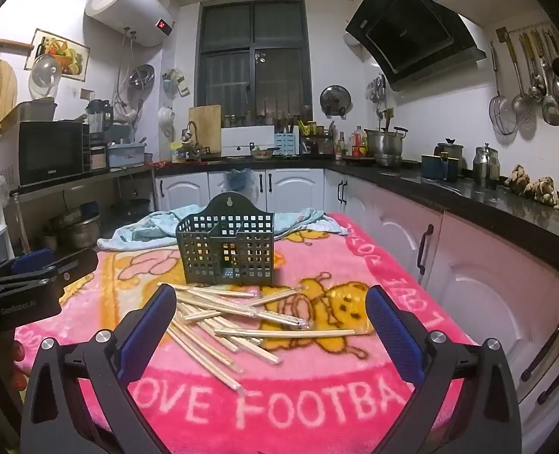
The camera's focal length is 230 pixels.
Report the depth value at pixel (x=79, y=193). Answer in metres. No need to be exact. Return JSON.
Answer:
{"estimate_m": 1.09}
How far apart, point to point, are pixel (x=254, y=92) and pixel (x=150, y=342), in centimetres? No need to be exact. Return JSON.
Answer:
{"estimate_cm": 236}
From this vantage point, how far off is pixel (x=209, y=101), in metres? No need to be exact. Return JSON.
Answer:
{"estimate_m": 2.04}
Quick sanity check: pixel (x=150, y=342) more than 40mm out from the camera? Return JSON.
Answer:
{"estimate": true}
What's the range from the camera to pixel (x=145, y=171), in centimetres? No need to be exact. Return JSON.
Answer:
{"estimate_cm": 150}
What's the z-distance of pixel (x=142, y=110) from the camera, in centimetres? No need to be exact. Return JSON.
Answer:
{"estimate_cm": 160}
